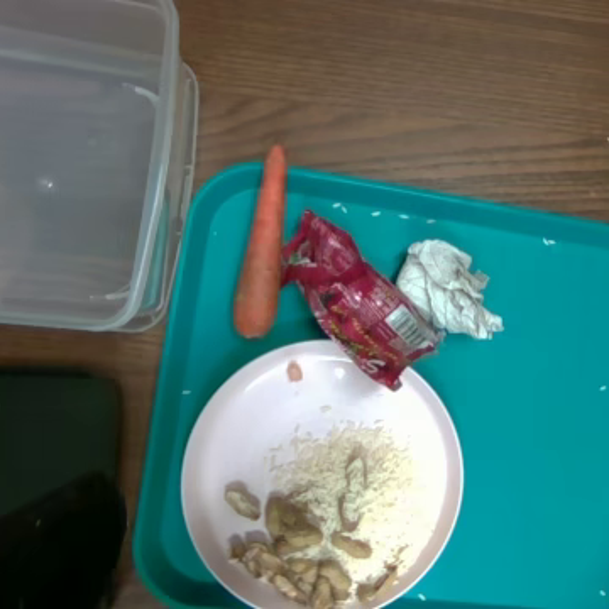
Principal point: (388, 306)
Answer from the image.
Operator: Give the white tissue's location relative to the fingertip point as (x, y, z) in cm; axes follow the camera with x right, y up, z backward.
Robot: (3.7, 4.6, -26.8)
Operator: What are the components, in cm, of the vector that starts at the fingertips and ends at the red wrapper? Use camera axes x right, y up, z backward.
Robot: (-1.1, 2.5, -27.7)
